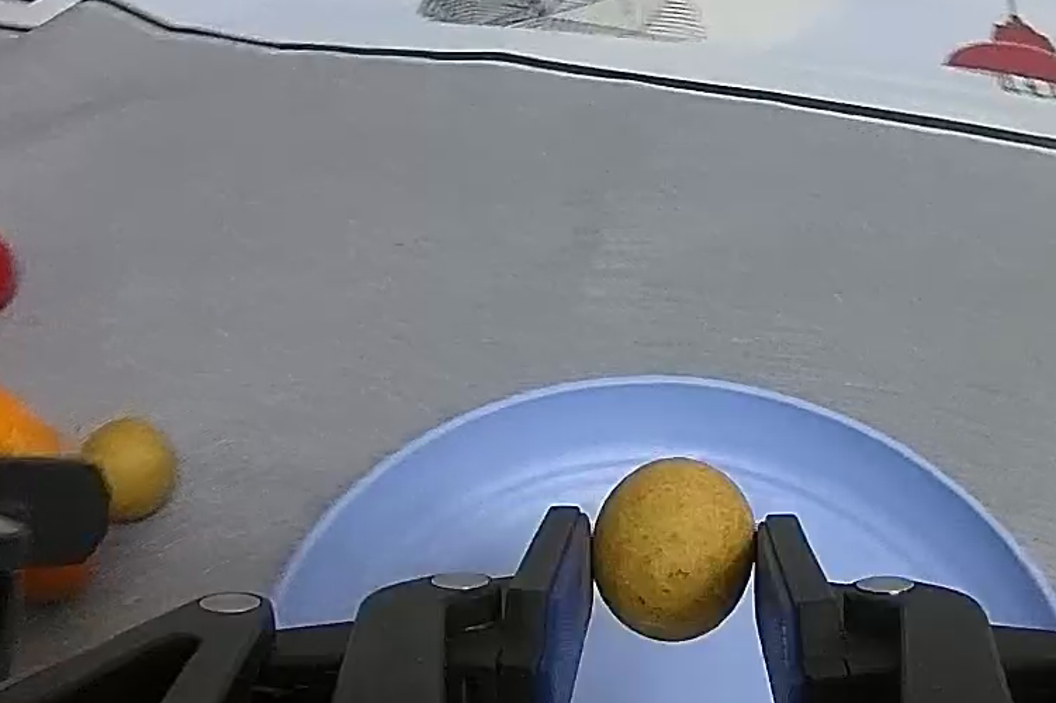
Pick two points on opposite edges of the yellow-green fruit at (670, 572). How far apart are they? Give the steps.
Physical size: about 2.5 cm
Edge pixels: (666, 640), (678, 458)
Apparent size = sqrt((678 - 666)^2 + (640 - 458)^2) = 182 px
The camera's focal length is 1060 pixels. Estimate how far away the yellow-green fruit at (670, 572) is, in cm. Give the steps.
Distance = focal length * physical size / apparent size = 1060 * 2.5 / 182 = 14.6 cm
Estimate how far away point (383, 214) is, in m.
0.35
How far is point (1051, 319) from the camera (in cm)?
35.8
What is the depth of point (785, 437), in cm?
28.8
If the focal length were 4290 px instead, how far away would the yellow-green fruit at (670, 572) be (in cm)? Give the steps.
Distance = focal length * physical size / apparent size = 4290 * 2.5 / 182 = 58.9 cm
